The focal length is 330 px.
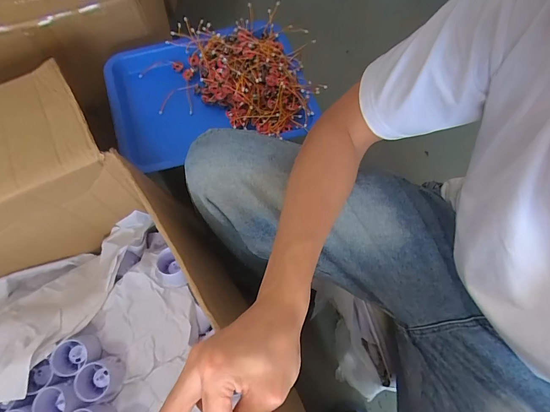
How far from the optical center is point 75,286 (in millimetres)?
590

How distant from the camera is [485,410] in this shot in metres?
0.38

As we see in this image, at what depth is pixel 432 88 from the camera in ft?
0.96

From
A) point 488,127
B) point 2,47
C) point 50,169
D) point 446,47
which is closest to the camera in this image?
point 446,47

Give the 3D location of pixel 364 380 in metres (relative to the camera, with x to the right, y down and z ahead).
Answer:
(0.158, 0.309, 0.586)

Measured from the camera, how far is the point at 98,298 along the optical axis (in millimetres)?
575

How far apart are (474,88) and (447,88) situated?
20mm

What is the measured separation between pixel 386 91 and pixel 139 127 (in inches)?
16.30

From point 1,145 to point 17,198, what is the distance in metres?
0.08

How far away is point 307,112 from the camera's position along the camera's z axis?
1.904ft

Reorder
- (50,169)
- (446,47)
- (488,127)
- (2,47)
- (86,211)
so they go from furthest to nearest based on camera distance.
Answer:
1. (2,47)
2. (86,211)
3. (50,169)
4. (488,127)
5. (446,47)

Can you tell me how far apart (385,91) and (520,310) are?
0.24 m

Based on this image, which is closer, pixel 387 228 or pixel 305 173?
pixel 305 173

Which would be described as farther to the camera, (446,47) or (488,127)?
(488,127)

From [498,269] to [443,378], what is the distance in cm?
17.6

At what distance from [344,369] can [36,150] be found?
2.107ft

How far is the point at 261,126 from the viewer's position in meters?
0.58

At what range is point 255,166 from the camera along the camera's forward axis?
0.40m

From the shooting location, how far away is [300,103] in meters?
0.58

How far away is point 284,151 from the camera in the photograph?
426mm

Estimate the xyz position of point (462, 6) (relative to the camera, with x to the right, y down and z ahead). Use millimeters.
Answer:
(144, -154, 255)

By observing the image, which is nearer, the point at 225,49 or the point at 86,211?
the point at 86,211

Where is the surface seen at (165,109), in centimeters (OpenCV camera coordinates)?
(-19.6, -17.4, 59.6)
